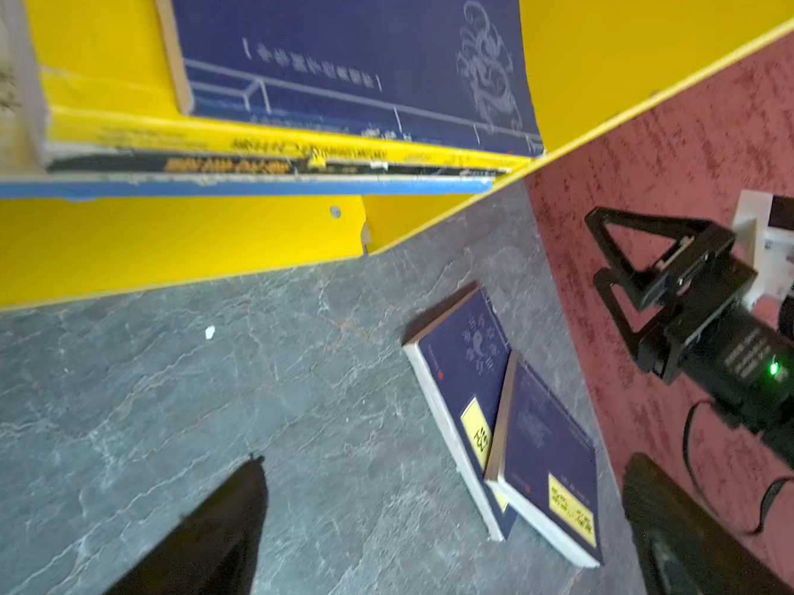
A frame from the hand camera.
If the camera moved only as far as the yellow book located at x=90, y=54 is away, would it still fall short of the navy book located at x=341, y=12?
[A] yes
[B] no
A
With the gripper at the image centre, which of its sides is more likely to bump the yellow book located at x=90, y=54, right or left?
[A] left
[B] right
A
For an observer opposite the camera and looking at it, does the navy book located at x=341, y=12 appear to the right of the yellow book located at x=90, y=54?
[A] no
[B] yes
A
